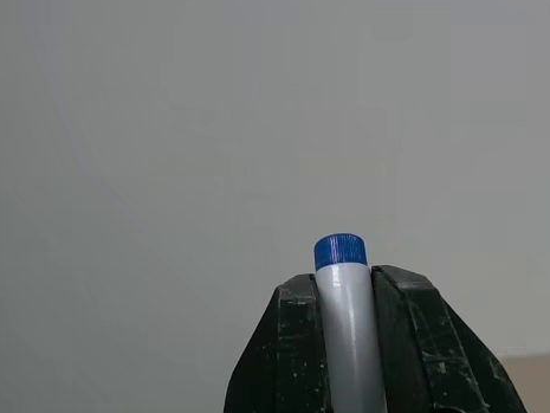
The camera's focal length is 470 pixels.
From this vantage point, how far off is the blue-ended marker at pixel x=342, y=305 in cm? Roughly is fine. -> Close to 9 centimetres.
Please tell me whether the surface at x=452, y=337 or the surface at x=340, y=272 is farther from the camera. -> The surface at x=340, y=272, by depth.
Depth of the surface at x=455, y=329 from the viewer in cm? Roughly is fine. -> Roughly 7 centimetres from the viewpoint.
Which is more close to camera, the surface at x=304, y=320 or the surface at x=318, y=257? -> The nearer one is the surface at x=304, y=320.
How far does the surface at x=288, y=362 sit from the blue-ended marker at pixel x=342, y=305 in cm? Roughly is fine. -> ~3 centimetres
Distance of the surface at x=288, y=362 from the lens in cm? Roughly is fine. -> Around 6 centimetres.
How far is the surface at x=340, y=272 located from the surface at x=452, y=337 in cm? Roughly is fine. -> I'd say 3 centimetres.
